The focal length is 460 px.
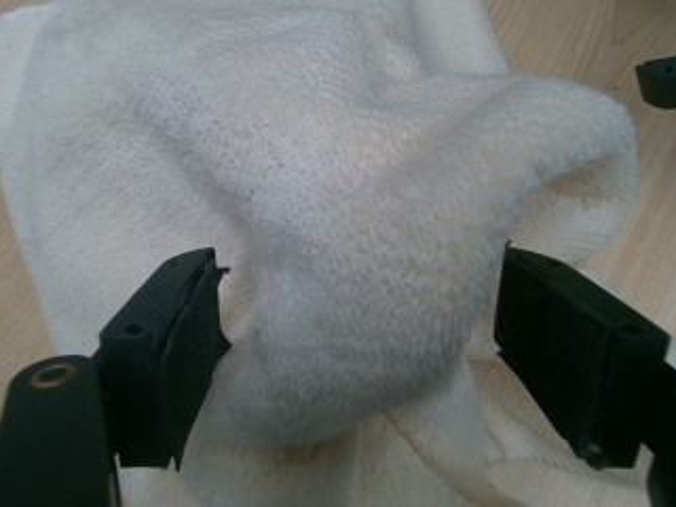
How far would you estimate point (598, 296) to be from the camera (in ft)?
0.260

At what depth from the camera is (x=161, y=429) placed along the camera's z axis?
2.64 inches

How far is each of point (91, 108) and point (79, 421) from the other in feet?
0.377

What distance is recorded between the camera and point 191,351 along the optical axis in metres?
0.079

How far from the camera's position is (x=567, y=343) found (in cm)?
7.9

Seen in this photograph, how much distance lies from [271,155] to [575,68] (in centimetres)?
19.4

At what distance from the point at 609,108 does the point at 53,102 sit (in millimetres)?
151

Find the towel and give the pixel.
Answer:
(339,191)

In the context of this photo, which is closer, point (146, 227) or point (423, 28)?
point (146, 227)

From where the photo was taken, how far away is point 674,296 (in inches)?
8.39

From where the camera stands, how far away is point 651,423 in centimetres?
7.1

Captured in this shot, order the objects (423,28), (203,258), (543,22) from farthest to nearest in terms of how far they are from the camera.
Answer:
(543,22) → (423,28) → (203,258)

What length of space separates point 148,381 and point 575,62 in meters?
0.248

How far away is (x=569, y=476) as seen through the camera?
19.0 cm

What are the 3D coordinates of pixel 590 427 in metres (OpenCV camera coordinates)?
(0.039, 0.027, 0.073)

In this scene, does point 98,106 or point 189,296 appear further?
point 98,106

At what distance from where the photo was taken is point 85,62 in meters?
0.139

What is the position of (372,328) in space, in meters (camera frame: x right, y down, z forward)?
(0.007, 0.016, 0.096)
